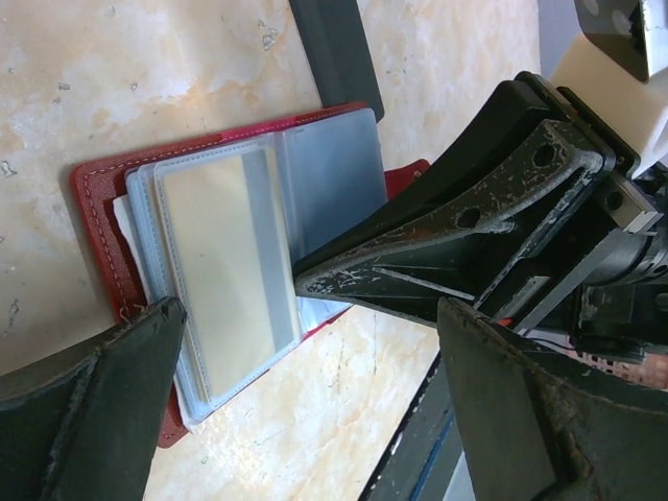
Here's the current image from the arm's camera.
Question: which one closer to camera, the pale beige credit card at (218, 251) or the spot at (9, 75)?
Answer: The spot at (9, 75).

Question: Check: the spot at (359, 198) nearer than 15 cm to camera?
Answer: No.

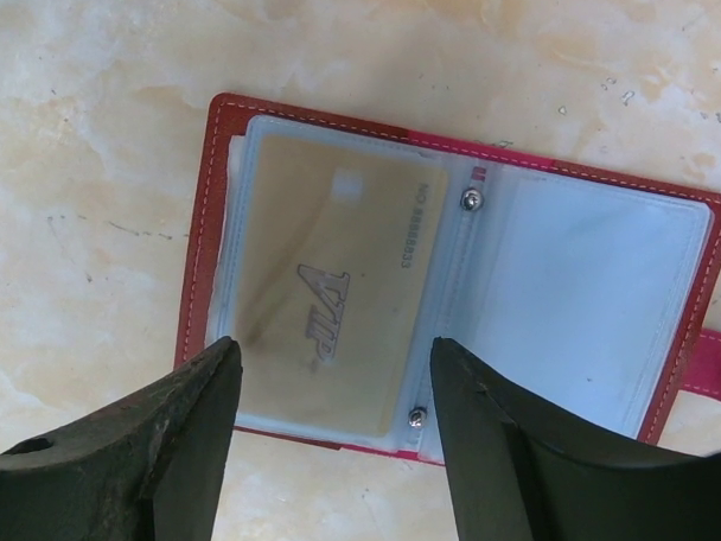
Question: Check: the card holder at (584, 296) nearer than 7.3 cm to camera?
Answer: No.

